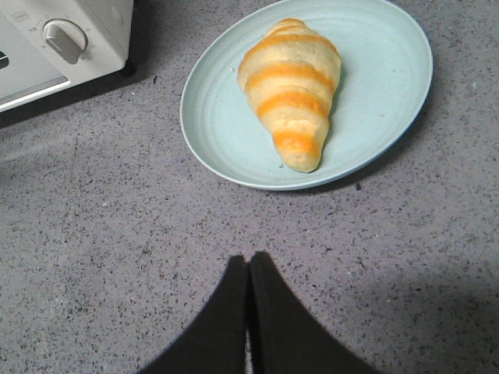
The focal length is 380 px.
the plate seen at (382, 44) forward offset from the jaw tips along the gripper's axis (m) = 0.24
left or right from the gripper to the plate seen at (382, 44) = right
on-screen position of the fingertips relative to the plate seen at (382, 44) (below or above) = below
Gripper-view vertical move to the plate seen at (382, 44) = up
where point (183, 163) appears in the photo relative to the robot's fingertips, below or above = above
